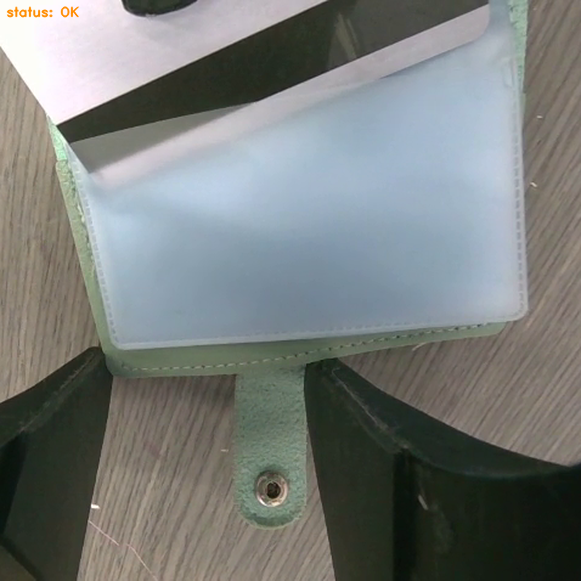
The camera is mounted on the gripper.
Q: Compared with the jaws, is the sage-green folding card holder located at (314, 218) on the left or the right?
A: right
